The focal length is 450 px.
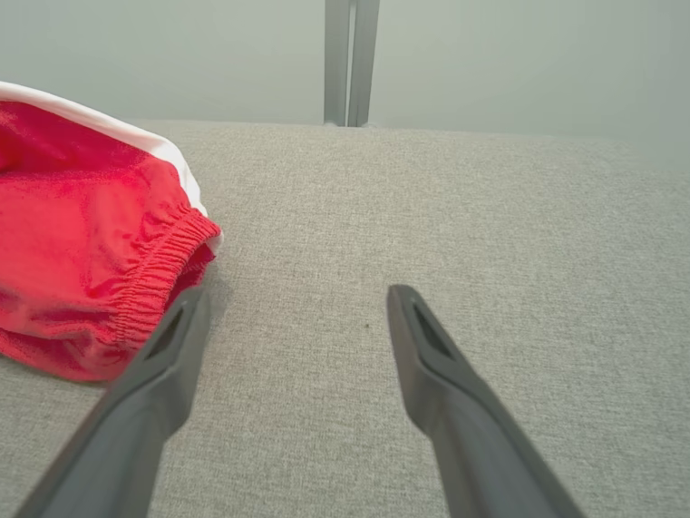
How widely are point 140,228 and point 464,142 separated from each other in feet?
1.089

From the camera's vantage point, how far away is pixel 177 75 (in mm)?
714

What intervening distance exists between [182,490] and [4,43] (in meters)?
0.856

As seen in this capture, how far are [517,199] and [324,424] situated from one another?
237 mm

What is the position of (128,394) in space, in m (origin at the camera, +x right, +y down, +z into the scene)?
(-0.037, 0.023, 0.072)

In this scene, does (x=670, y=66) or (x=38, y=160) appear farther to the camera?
(x=670, y=66)

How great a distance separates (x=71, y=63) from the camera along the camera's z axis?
0.701 metres

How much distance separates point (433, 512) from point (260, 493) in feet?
0.235

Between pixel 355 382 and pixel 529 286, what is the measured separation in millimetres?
128

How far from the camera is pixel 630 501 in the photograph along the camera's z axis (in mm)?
197

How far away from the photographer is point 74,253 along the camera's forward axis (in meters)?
0.204

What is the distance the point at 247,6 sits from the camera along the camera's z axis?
64.9 cm

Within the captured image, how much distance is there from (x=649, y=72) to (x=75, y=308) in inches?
31.93

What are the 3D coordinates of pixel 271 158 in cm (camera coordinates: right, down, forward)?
(-6.4, -8.8, 38.5)

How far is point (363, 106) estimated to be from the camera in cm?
75.1

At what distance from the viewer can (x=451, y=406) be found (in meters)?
0.079

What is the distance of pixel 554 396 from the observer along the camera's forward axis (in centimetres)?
22.8

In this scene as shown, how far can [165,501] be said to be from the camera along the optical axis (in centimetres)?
17.7

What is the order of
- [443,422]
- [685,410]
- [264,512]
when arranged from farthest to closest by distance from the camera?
1. [685,410]
2. [264,512]
3. [443,422]

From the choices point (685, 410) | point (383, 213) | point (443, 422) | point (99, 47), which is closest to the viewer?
point (443, 422)

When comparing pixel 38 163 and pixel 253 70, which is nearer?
pixel 38 163

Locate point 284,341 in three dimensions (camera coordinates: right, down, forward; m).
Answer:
(-0.033, 0.044, 0.235)

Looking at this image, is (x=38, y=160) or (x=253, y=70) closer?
(x=38, y=160)
